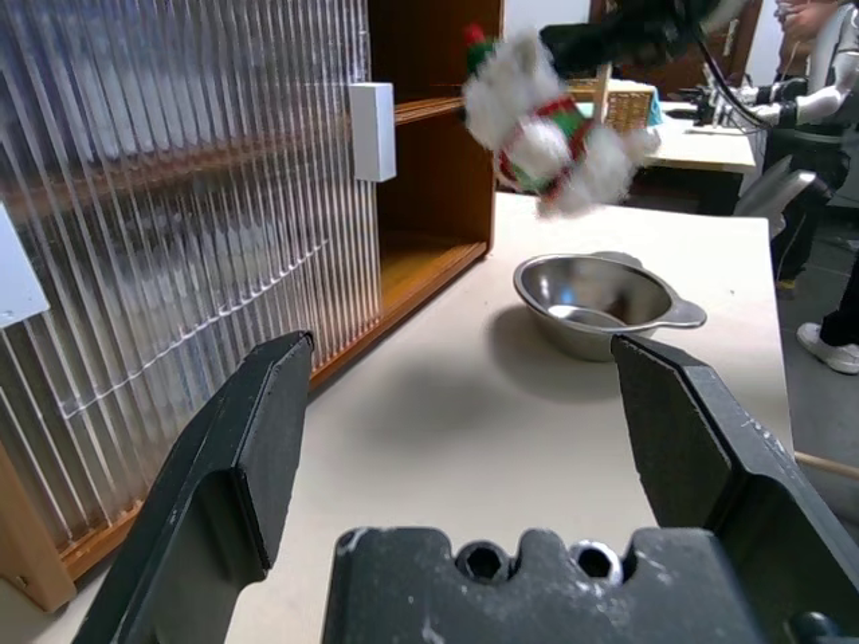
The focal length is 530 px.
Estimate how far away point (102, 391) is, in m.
0.230
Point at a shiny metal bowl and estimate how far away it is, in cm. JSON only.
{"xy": [583, 298], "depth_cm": 45.5}
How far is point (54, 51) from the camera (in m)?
0.188
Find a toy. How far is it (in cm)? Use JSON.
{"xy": [553, 153], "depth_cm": 30.7}
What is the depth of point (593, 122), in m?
0.314
